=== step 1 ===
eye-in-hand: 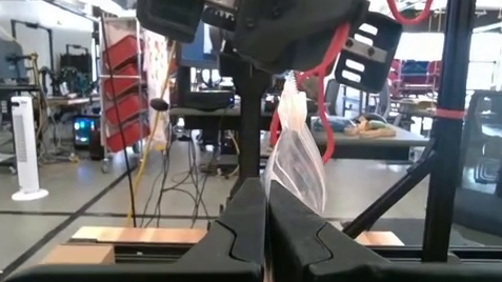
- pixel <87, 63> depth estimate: 5.0 m
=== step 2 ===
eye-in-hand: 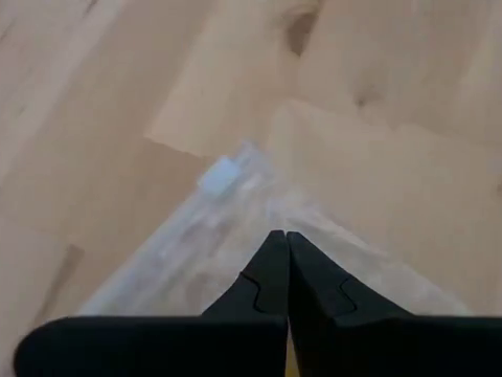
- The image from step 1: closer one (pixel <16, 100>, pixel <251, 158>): pixel <251, 158>
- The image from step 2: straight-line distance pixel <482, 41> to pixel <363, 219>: 0.1 m
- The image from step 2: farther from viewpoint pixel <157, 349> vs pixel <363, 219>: pixel <363, 219>
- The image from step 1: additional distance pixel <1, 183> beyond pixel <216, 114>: 2.4 m
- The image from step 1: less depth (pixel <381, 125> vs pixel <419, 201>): pixel <381, 125>
